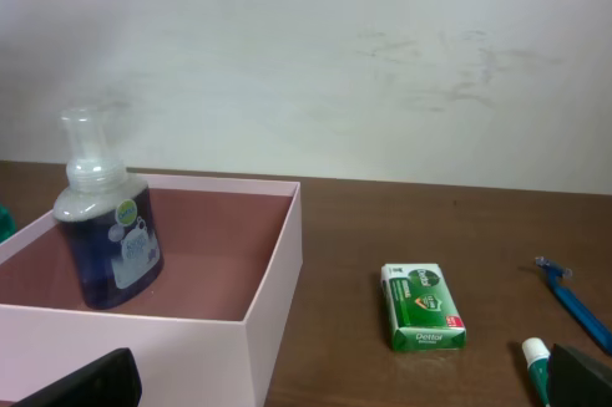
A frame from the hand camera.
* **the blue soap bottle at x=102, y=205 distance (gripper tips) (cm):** 29
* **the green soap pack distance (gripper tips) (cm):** 24
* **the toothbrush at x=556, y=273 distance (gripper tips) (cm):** 38
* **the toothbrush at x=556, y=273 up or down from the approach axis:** down
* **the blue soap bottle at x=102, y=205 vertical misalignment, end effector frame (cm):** 5 down
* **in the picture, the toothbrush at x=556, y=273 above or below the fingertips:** above
